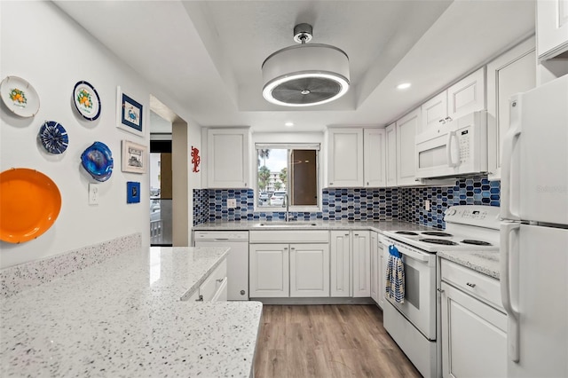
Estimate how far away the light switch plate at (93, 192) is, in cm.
140.8
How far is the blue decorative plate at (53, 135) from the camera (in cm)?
116.8
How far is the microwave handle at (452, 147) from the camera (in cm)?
186.1
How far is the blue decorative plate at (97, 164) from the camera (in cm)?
142.1
